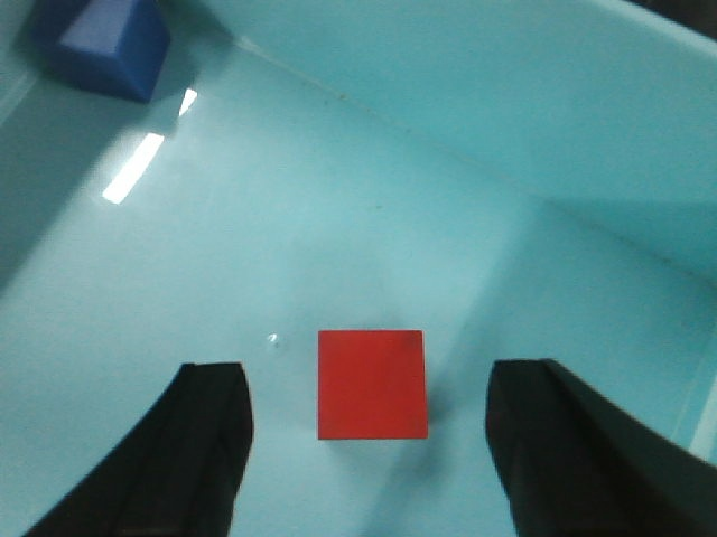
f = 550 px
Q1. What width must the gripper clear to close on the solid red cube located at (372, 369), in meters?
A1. 0.036 m wide.

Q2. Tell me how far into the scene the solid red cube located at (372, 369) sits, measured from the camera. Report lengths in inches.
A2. About 7.5 in from the camera.

